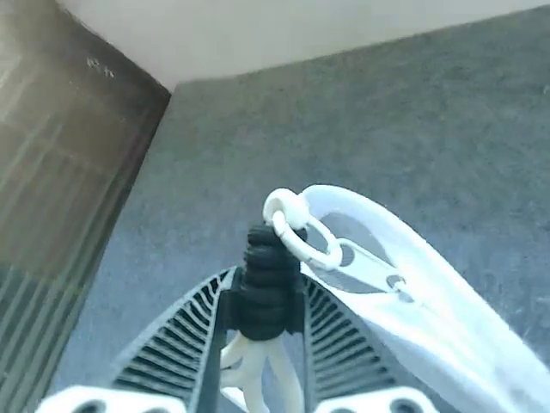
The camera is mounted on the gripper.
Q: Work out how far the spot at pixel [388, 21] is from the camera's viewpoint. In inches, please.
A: 17.3 in
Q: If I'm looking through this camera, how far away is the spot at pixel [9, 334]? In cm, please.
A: 58.7 cm
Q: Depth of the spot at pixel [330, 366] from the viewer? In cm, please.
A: 8.6 cm
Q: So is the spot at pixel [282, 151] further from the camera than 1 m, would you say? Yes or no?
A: No
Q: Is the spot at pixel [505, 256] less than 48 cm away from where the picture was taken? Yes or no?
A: Yes
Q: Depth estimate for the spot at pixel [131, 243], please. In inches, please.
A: 23.6 in
